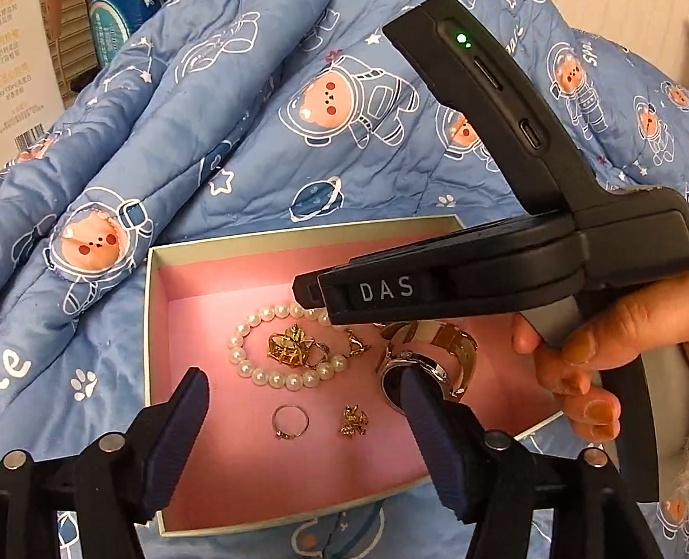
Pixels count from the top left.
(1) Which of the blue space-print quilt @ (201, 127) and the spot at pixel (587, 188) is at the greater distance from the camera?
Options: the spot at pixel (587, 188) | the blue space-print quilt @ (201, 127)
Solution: the blue space-print quilt @ (201, 127)
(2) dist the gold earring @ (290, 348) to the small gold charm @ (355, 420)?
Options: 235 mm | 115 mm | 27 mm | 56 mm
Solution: 56 mm
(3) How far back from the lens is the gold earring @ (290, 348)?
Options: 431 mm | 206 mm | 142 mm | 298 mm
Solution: 206 mm
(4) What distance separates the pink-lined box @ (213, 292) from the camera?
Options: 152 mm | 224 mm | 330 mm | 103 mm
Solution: 224 mm
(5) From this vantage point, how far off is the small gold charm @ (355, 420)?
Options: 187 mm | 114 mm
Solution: 187 mm
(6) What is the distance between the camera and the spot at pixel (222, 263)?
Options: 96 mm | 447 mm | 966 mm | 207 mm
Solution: 207 mm
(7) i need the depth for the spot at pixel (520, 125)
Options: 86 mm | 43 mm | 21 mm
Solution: 86 mm
